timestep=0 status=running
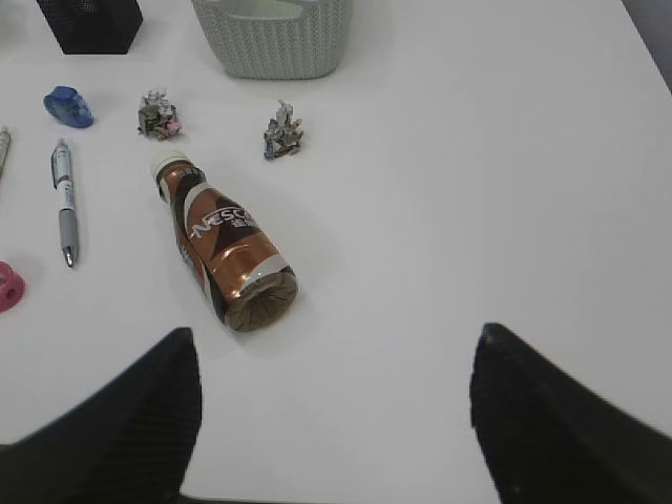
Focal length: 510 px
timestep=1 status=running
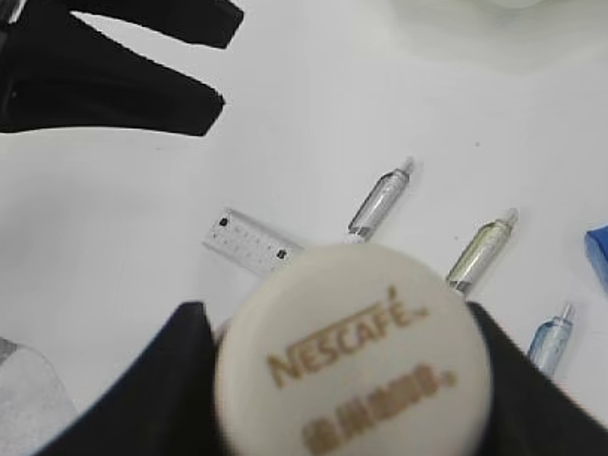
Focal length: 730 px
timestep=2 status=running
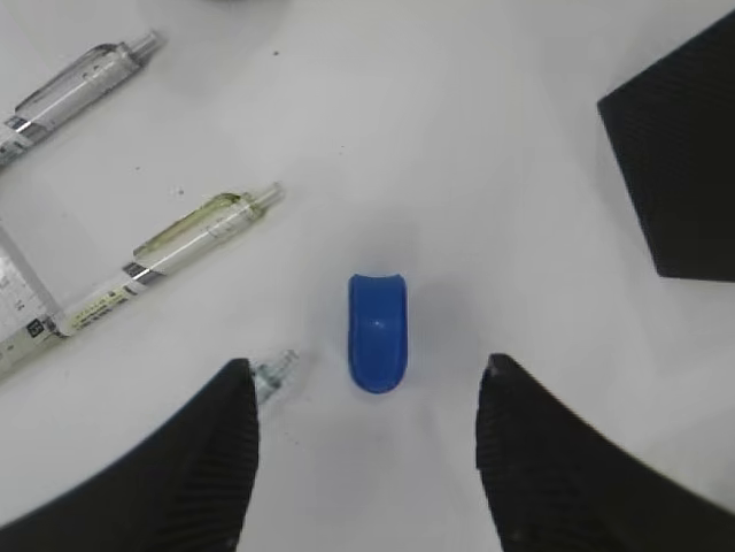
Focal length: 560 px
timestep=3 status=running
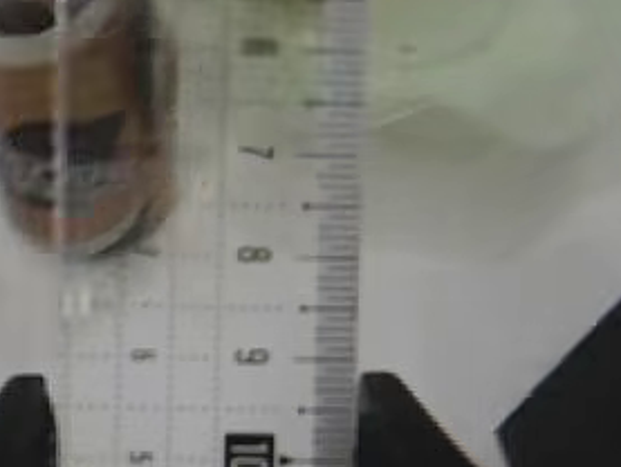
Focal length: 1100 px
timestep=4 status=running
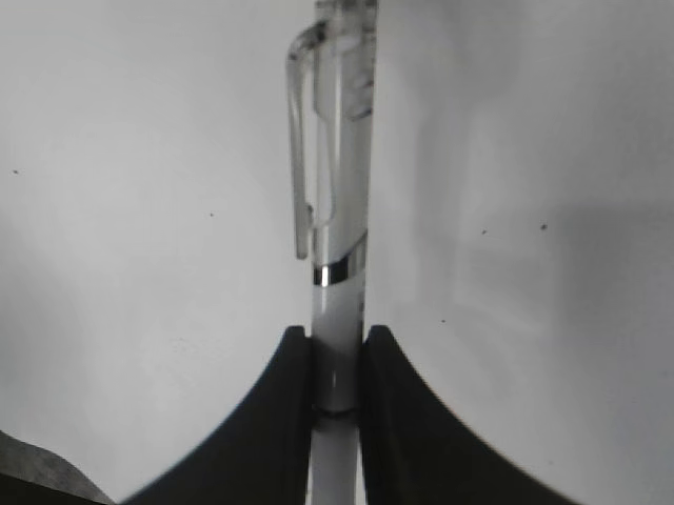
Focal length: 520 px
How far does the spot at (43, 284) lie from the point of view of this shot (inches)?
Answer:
9.4 inches.
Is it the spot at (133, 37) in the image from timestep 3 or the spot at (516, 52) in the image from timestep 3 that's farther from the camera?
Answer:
I'd go with the spot at (516, 52) in the image from timestep 3.
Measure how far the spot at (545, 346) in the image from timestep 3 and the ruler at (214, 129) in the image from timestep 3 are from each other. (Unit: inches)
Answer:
Best guess: 11.0 inches.
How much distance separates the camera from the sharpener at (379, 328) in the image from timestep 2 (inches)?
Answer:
Approximately 7.2 inches.
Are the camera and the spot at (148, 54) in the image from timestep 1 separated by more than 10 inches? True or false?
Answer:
True
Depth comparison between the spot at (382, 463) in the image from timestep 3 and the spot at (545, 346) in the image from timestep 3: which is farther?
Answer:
The spot at (545, 346) in the image from timestep 3 is further away.
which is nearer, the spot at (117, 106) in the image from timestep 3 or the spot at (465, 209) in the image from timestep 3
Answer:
The nearer one is the spot at (117, 106) in the image from timestep 3.
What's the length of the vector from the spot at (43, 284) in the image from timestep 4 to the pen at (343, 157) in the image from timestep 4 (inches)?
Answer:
Straight line: 8.0 inches.
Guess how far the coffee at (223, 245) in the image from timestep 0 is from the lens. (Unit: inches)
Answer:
Somewhere near 13.3 inches.
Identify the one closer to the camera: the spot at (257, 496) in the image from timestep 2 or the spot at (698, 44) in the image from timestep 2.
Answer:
The spot at (698, 44) in the image from timestep 2 is the nearer one.
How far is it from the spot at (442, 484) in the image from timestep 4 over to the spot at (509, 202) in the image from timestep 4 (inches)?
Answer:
Roughly 4.1 inches in a straight line.
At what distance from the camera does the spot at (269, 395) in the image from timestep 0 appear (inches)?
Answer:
Roughly 13.3 inches from the viewpoint.
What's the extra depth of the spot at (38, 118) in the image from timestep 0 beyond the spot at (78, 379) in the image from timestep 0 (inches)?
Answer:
Looks like 6.3 inches.
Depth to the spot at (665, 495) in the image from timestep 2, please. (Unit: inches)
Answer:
Approximately 2.8 inches.
